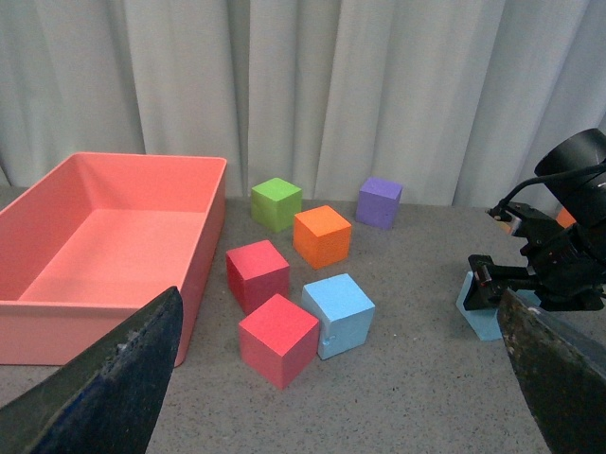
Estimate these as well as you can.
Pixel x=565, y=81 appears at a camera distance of 24.5 inches.
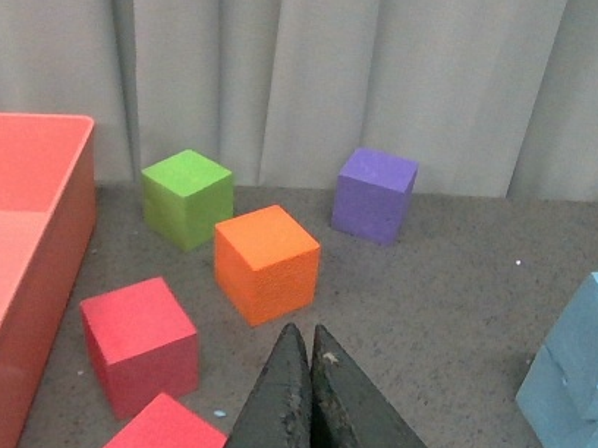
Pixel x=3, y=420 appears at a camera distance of 12.3 inches.
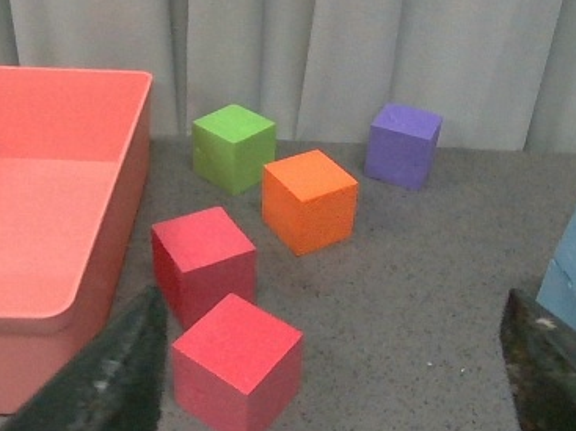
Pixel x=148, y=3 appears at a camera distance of 24.5 inches.
